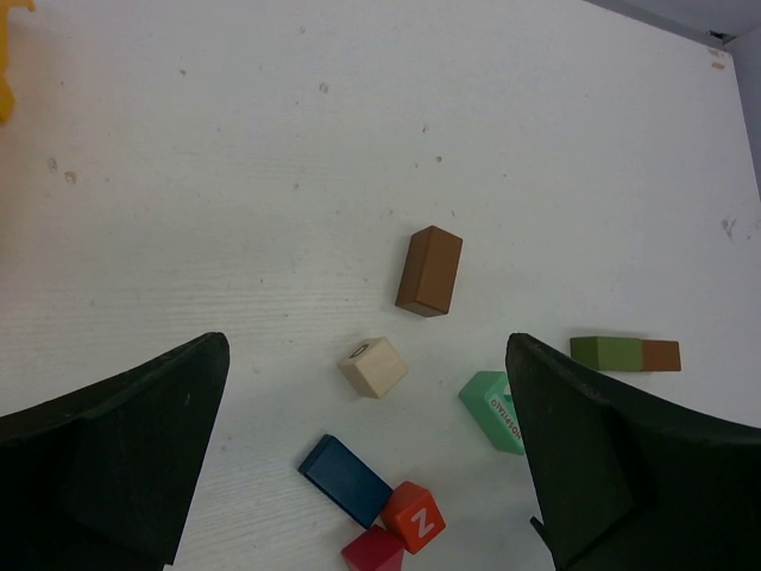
Is the brown block at pixel (x=426, y=286) under 7 cm across? True or false? Answer: true
What vertical direction in the picture is the teal block at pixel (x=484, y=399) from the brown block at pixel (x=426, y=286), up or down? Answer: down
